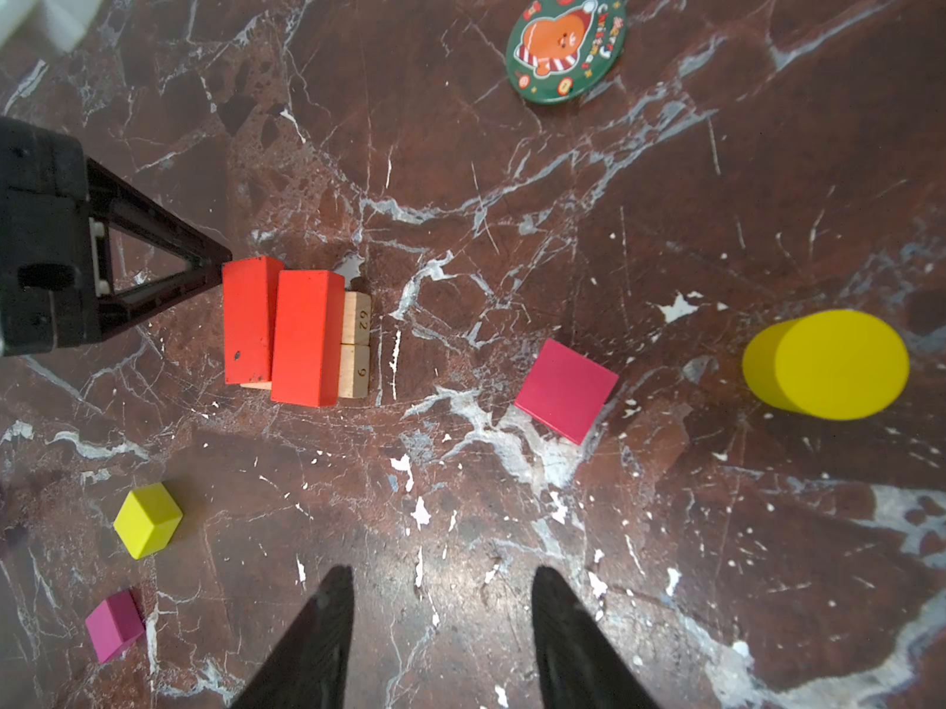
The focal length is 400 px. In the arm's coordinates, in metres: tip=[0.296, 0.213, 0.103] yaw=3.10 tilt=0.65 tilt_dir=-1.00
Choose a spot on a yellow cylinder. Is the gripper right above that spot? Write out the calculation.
Yellow cylinder: pixel (825, 363)
Going straight down, the gripper lands at: (517, 487)
Offset right in the picture ~ 0.098 m
Offset up in the picture ~ 0.049 m
Picture right, in the arm's axes = (cos(yaw), sin(yaw)) = (cos(3.10), sin(3.10)) = (-0.999, 0.042)
Picture up, in the arm's axes = (-sin(yaw), cos(yaw)) = (-0.042, -0.999)
Move = offset right * picture right + offset up * picture up = 0.098 * (-0.999, 0.042) + 0.049 * (-0.042, -0.999) = (-0.100, -0.045) m
Goal = tip + move = (0.296, 0.213) + (-0.100, -0.045) = (0.196, 0.168) m
Distance to move = sqrt((-0.100)**2 + (-0.045)**2) = 0.110 m
Lined up (within 0.02 m)? 0.110 >= 0.02, so no
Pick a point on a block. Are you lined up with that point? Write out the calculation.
Block: pixel (568, 385)
Going straight down, the gripper lands at: (517, 487)
Offset right in the picture ~ 0.024 m
Offset up in the picture ~ 0.043 m
Picture right, in the arm's axes = (cos(yaw), sin(yaw)) = (cos(3.10), sin(3.10)) = (-0.999, 0.042)
Picture up, in the arm's axes = (-sin(yaw), cos(yaw)) = (-0.042, -0.999)
Move = offset right * picture right + offset up * picture up = 0.024 * (-0.999, 0.042) + 0.043 * (-0.042, -0.999) = (-0.026, -0.042) m
Goal = tip + move = (0.296, 0.213) + (-0.026, -0.042) = (0.270, 0.171) m
Distance to move = sqrt((-0.026)**2 + (-0.042)**2) = 0.049 m
Lined up (within 0.02 m)? 0.049 >= 0.02, so no
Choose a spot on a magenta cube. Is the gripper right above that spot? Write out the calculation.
Magenta cube: pixel (115, 626)
Going straight down, the gripper lands at: (517, 487)
Offset right in the picture ~ -0.262 m
Offset up in the picture ~ -0.106 m
Picture right, in the arm's axes = (cos(yaw), sin(yaw)) = (cos(3.10), sin(3.10)) = (-0.999, 0.042)
Picture up, in the arm's axes = (-sin(yaw), cos(yaw)) = (-0.042, -0.999)
Move = offset right * picture right + offset up * picture up = -0.262 * (-0.999, 0.042) + (-0.106) * (-0.042, -0.999) = (0.266, 0.095) m
Goal = tip + move = (0.296, 0.213) + (0.266, 0.095) = (0.562, 0.308) m
Distance to move = sqrt(0.266**2 + 0.095**2) = 0.282 m
Lined up (within 0.02 m)? 0.282 >= 0.02, so no
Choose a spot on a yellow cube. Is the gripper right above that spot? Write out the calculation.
Yellow cube: pixel (151, 515)
Going straight down, the gripper lands at: (517, 487)
Offset right in the picture ~ -0.223 m
Offset up in the picture ~ -0.033 m
Picture right, in the arm's axes = (cos(yaw), sin(yaw)) = (cos(3.10), sin(3.10)) = (-0.999, 0.042)
Picture up, in the arm's axes = (-sin(yaw), cos(yaw)) = (-0.042, -0.999)
Move = offset right * picture right + offset up * picture up = -0.223 * (-0.999, 0.042) + (-0.033) * (-0.042, -0.999) = (0.224, 0.024) m
Goal = tip + move = (0.296, 0.213) + (0.224, 0.024) = (0.520, 0.237) m
Distance to move = sqrt(0.224**2 + 0.024**2) = 0.225 m
Lined up (within 0.02 m)? 0.225 >= 0.02, so no
